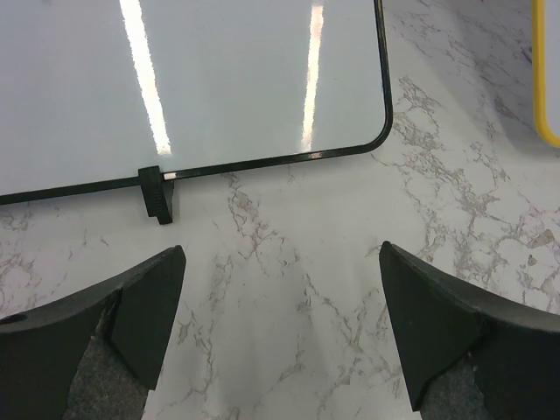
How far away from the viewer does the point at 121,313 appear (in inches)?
3.64

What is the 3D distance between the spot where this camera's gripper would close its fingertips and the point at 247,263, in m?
0.081

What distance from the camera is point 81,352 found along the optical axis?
0.247 feet

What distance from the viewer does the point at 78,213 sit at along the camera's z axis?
23.8 centimetres

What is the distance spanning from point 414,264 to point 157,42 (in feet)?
0.659

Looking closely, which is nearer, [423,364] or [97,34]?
[423,364]

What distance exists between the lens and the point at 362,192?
25.9 cm

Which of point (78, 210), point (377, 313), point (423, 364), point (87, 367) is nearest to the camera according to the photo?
point (87, 367)

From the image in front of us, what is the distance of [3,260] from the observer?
0.217 m

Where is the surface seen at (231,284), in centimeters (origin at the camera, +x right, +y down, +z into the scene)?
(-3.4, 4.7, 21.8)

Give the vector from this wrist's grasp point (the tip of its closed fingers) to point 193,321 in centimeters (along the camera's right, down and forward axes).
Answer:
(-5.3, 4.7, 5.5)

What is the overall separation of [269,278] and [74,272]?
124mm

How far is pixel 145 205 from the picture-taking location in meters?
0.221

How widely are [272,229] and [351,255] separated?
0.185 ft

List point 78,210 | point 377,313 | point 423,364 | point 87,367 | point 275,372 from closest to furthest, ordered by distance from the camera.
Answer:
point 87,367
point 423,364
point 275,372
point 377,313
point 78,210

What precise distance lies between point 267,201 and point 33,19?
0.181 metres

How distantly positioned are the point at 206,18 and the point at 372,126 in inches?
5.16

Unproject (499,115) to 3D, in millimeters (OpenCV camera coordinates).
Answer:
(197, -88, 312)

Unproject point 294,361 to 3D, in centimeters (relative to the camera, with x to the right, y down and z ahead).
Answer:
(0.5, 8.7, 19.7)

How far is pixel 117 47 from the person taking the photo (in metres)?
0.211

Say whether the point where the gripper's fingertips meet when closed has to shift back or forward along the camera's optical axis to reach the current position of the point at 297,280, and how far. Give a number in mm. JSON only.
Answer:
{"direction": "forward", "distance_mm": 72}

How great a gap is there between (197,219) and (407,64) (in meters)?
0.260

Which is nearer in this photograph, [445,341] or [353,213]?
[445,341]

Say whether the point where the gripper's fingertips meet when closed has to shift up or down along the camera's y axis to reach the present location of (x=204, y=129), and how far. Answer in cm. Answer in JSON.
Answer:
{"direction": "up", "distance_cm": 7.2}

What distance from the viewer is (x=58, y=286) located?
8.30 inches

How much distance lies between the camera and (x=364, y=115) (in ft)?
0.794
